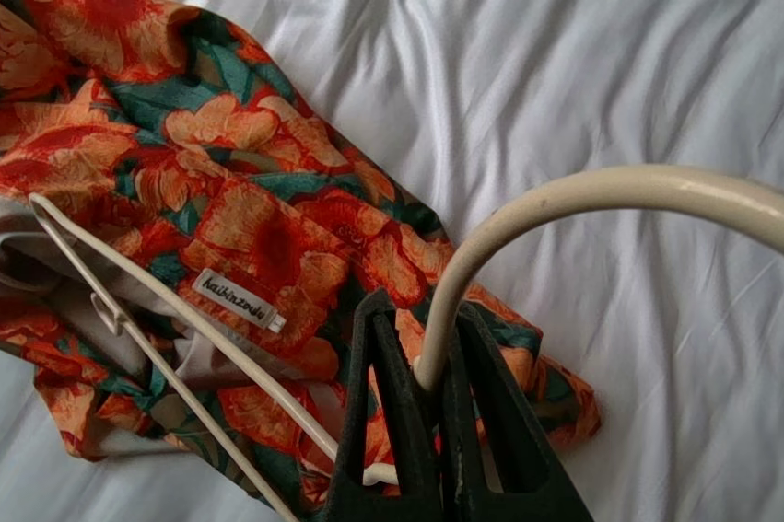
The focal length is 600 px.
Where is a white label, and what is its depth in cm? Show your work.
Location: (215, 286)
Edges: (198, 277), (283, 325)
Span in the image = √((283 - 198)² + (325 - 277)²) = 98 px
Real span ≈ 5.9 cm
Depth = focal length × real span / span in the image = 600 × 5.9 / 98 = 36.1 cm
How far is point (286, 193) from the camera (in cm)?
37.1
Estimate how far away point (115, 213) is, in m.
0.34
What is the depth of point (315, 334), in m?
0.39
